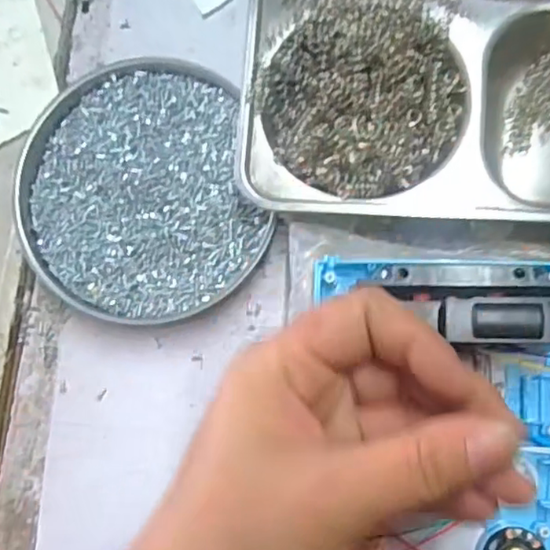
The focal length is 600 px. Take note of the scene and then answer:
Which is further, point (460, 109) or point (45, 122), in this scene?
point (45, 122)

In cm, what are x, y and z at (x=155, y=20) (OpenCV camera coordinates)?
(-6.6, -14.2, 36.7)

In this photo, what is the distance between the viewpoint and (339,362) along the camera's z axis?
184 millimetres

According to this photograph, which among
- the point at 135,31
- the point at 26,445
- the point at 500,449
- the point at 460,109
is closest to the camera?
the point at 500,449

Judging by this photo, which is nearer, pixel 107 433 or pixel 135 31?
pixel 107 433

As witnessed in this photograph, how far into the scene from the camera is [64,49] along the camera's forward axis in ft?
1.194

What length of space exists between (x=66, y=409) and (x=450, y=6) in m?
0.282

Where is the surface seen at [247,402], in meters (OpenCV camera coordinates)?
(-0.008, 0.038, 0.174)

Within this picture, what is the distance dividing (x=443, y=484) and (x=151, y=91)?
26.0 centimetres

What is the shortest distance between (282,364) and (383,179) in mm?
140

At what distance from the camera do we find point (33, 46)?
0.365 m

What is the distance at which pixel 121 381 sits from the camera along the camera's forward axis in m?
0.324

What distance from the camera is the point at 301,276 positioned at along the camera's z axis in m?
0.288

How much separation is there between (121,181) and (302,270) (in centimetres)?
11.7

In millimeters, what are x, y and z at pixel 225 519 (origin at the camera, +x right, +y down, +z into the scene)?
(-14, 68, 161)

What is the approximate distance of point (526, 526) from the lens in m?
0.250

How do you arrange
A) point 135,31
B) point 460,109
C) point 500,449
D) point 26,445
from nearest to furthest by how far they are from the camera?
1. point 500,449
2. point 460,109
3. point 26,445
4. point 135,31

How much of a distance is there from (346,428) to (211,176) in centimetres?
17.6

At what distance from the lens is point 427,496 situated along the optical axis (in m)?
0.158

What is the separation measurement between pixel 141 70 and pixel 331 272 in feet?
0.501

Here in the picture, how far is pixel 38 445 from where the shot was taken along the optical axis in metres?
0.324

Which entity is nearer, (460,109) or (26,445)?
(460,109)

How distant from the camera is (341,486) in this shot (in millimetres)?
156
